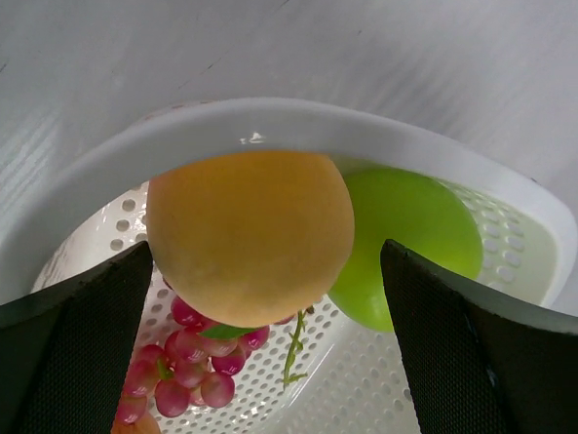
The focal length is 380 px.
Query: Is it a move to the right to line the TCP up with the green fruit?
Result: yes
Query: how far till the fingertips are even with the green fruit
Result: around 0.030m
